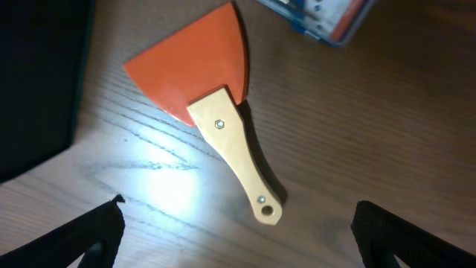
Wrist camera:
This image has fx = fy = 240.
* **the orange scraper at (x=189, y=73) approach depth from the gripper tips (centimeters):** 11.7
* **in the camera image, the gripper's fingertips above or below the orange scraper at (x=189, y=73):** below
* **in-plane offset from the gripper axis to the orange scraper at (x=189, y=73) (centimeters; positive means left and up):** [+3.7, +3.5]
